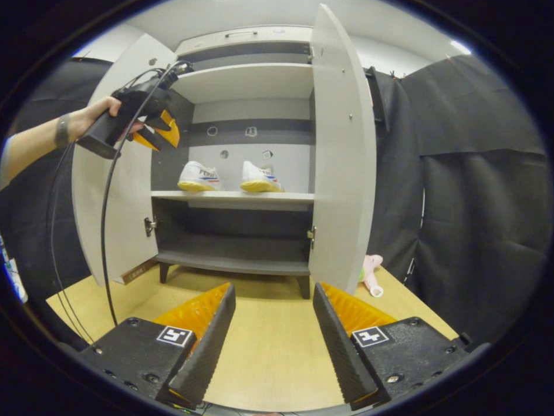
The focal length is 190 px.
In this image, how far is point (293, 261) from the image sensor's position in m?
0.487

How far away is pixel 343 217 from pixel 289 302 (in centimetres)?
36.3

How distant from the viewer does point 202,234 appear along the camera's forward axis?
0.675 meters

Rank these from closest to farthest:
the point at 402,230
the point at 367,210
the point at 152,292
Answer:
1. the point at 367,210
2. the point at 152,292
3. the point at 402,230

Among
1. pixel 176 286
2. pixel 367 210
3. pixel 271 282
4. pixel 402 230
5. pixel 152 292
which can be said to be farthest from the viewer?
pixel 402 230

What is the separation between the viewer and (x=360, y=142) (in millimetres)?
179

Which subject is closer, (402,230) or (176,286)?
(176,286)

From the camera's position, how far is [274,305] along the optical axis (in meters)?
0.446

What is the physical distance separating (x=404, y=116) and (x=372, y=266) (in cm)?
104.1

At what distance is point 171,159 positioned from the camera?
567 mm

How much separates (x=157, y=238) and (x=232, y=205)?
31.2 cm

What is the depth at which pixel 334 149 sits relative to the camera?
0.278m

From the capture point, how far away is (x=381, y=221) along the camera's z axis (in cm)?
95.5

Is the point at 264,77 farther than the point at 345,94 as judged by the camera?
Yes

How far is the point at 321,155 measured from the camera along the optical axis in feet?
1.219

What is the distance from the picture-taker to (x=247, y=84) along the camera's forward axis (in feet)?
1.731

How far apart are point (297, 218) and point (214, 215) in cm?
32.1

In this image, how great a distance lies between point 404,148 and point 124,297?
1.483 metres

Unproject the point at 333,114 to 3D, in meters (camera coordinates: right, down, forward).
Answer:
(0.095, -0.178, 0.271)

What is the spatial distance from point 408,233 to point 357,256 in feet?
3.459

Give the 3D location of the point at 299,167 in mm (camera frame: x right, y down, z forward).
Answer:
(83, -172, 690)

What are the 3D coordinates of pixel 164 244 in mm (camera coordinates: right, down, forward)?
(-364, 130, 519)

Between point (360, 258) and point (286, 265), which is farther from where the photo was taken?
point (286, 265)
